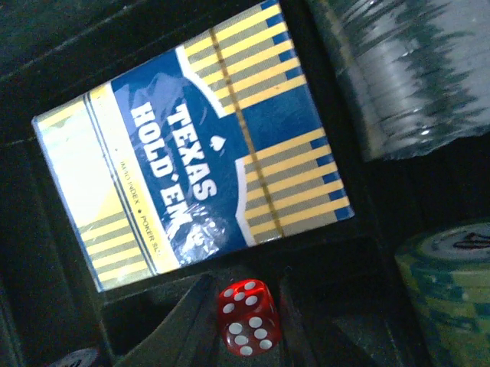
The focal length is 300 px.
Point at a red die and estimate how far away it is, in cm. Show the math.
Location: (247, 313)
Edge pixels: (219, 328), (275, 309)
Size in the image = sqrt((275 - 219)**2 + (328 - 309)**2) = 59 px
Actual size ~ 1.6 cm
Depth = focal length * actual size / size in the image = 300 * 1.6 / 59 = 8.1 cm
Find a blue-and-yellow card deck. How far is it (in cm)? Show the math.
Location: (194, 158)
Edge pixels: (154, 58), (224, 253)
Size in the image = sqrt((224 - 154)**2 + (253 - 58)**2) = 207 px
Actual size ~ 6.3 cm
Depth = focal length * actual size / size in the image = 300 * 6.3 / 207 = 9.1 cm
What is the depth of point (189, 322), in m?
0.06
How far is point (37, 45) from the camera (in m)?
0.09
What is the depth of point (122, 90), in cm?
9.3
